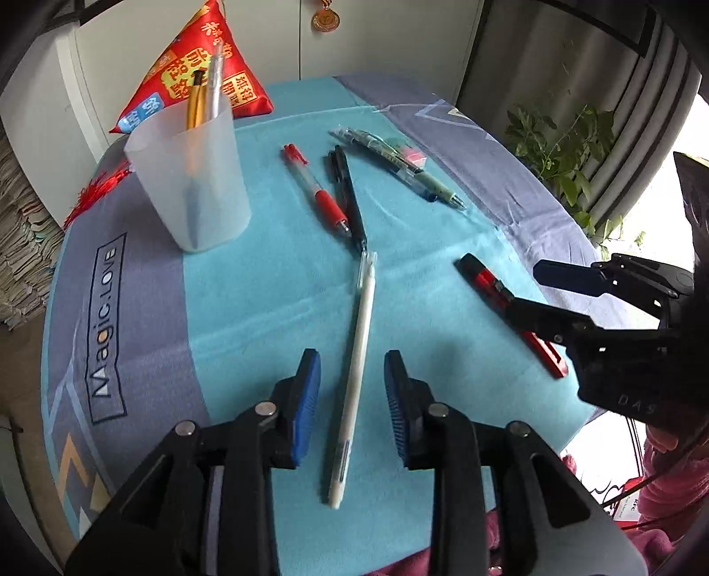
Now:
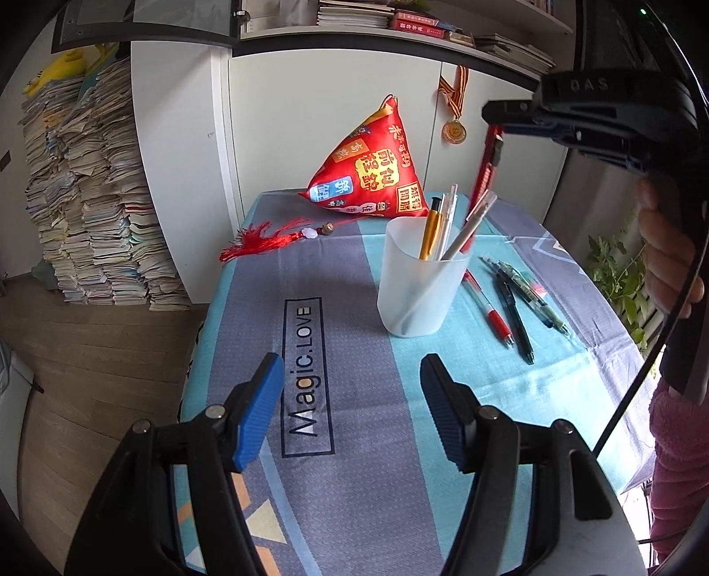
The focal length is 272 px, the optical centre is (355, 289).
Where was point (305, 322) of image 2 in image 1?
[109, 266]
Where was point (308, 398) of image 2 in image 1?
[104, 353]
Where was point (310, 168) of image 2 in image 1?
hidden
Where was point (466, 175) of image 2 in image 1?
[349, 63]
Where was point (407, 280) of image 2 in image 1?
[147, 181]
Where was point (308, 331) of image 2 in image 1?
[110, 276]
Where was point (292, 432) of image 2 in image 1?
[93, 396]
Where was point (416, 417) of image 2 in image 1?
[200, 358]
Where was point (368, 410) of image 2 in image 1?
[150, 356]
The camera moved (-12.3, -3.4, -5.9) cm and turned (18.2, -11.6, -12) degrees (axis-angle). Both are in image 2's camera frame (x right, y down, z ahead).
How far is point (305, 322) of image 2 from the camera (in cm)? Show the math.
Same point in image 1: (109, 266)
Lens distortion: too large to triangulate
Depth by eye ≈ 26.3 cm
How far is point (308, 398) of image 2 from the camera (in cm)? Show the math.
Same point in image 1: (104, 353)
Lens distortion: too large to triangulate
Depth by eye ≈ 20.4 cm
